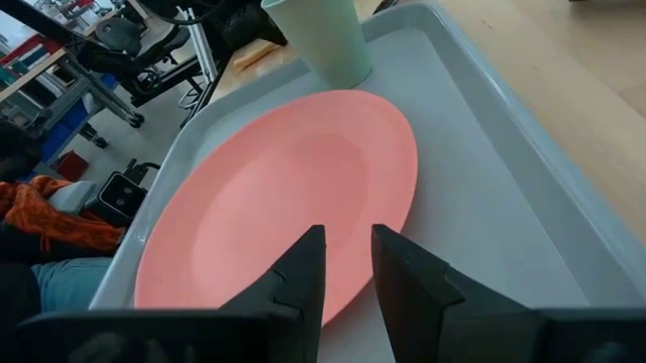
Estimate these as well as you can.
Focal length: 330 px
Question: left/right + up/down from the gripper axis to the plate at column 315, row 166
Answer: left by 2 cm / down by 3 cm

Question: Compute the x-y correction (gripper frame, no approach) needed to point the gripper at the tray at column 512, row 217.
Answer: right by 9 cm / down by 2 cm

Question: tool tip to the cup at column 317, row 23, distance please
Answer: 23 cm

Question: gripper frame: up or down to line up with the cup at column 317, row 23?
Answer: up

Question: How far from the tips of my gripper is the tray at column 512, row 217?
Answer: 11 cm

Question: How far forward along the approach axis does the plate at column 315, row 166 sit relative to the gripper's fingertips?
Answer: 17 cm

